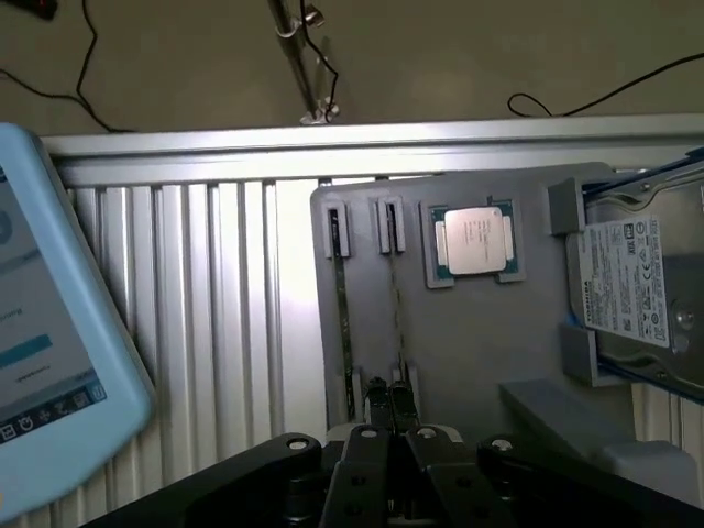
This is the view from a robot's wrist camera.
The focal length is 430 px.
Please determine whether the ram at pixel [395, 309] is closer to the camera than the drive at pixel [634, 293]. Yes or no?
No

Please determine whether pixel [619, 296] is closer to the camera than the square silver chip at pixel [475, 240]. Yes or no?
Yes

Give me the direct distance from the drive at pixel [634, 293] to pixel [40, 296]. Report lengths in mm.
336mm

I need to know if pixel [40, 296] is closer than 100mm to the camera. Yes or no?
No

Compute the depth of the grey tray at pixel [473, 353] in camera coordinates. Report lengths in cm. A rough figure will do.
29cm

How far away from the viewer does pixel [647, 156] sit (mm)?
299mm

